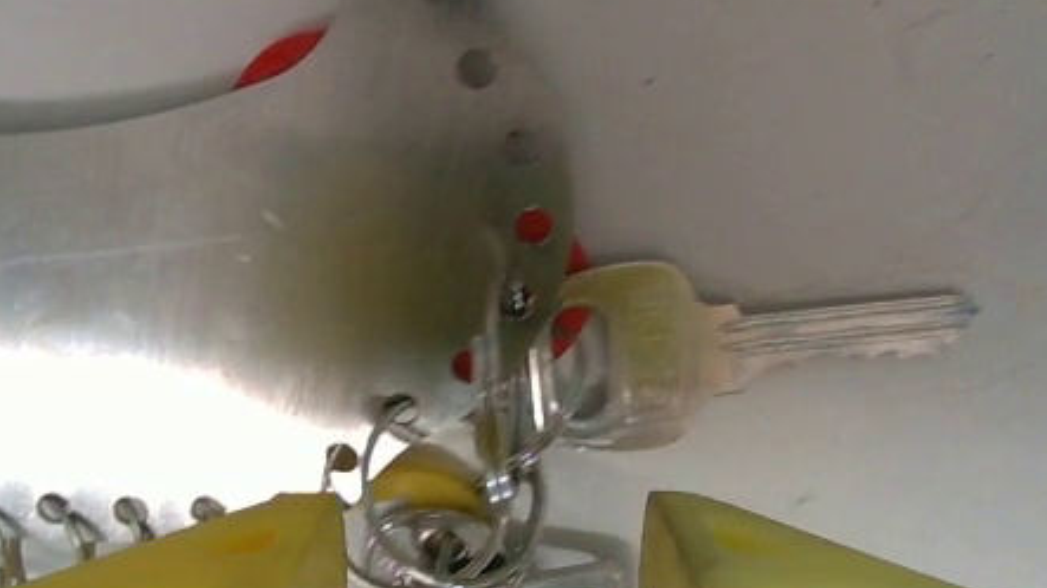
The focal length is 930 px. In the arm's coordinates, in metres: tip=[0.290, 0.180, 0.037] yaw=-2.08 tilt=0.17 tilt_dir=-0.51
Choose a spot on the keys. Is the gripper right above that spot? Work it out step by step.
Keys: at (674, 350)
Spot straight below the gripper: (495, 435)
Gap right in the image: about 0.022 m
Gap up in the image: about 0.010 m
Image right, in the arm's axes = (cos(yaw), sin(yaw)) = (cos(-2.08), sin(-2.08)) = (-0.487, -0.873)
Image up, in the arm's axes = (-sin(yaw), cos(yaw)) = (0.873, -0.487)
Move = gap right * image right + gap up * image up = 0.022 * (-0.487, -0.873) + 0.010 * (0.873, -0.487) = (-0.002, -0.024) m
Target = tip + move = (0.290, 0.180) + (-0.002, -0.024) = (0.288, 0.156) m
Length of the move = sqrt((-0.002)^2 + (-0.024)^2) = 0.024 m
Lined up (within 0.02 m)? 0.024 >= 0.02, so no
